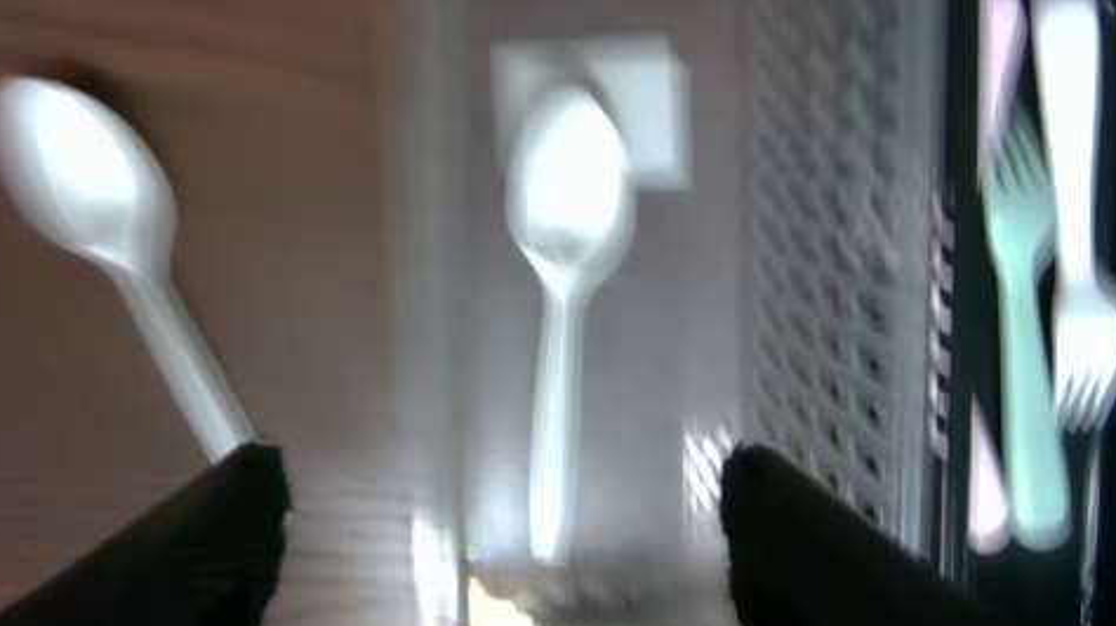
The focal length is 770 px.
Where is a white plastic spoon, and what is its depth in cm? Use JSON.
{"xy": [570, 201], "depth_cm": 27.1}
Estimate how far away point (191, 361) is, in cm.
27.2
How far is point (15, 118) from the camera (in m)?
0.259
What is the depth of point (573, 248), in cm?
27.4
